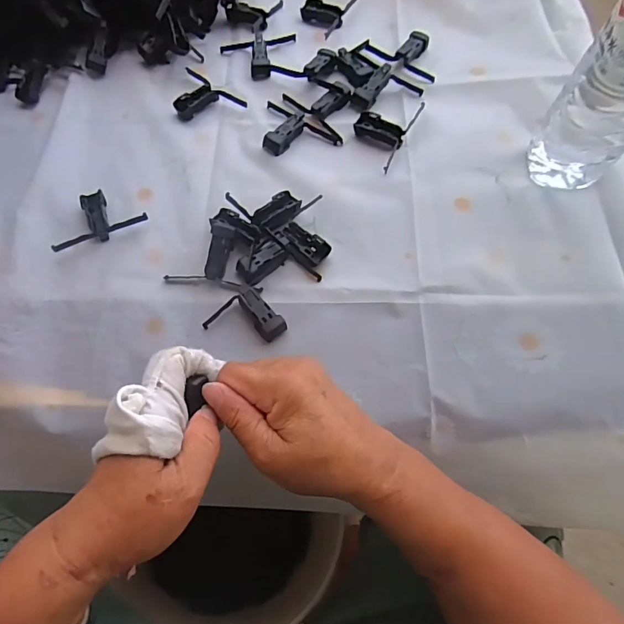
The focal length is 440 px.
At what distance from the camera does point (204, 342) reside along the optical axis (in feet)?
1.13

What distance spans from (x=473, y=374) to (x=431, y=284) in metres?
0.08

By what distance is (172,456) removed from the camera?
224 mm

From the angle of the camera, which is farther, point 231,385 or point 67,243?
point 67,243

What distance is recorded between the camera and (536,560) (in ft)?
0.89

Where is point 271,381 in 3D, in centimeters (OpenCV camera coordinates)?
(-2.4, 4.0, 24.8)

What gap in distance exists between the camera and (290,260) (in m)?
0.38

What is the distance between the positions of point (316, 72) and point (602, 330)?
34.5 centimetres

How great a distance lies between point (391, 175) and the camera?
0.42 meters

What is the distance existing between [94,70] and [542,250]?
1.562 feet

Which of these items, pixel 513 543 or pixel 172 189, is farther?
pixel 172 189

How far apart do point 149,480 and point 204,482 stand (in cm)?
3.0

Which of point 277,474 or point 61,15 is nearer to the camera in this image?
point 277,474

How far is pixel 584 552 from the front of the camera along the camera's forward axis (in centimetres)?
81.2

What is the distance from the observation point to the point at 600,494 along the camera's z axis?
1.073 ft

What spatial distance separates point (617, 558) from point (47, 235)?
3.236 ft

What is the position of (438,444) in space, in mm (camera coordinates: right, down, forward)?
(88, 96, 328)

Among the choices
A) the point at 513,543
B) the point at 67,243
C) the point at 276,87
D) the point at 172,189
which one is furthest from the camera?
the point at 276,87

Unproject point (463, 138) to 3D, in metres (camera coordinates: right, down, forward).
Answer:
(0.142, -0.165, 0.455)

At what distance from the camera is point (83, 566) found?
0.20 meters

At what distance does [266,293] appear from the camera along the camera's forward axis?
37.0cm

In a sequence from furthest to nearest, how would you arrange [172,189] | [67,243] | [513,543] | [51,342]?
[172,189] > [67,243] > [51,342] > [513,543]

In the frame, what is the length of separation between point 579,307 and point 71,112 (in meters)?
0.50
